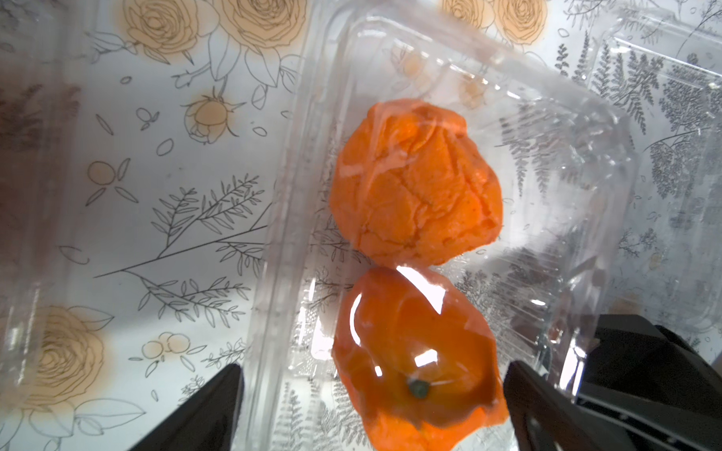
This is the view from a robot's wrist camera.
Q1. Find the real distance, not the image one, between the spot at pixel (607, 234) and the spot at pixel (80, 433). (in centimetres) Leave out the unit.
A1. 33.0

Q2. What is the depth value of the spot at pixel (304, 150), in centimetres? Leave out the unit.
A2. 13.4

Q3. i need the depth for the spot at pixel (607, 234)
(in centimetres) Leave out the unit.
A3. 19.7

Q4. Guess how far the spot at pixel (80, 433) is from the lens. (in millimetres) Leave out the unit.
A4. 126

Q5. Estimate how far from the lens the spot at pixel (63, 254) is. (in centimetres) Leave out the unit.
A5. 11.6

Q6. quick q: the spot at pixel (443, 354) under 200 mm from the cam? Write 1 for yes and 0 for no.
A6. 1

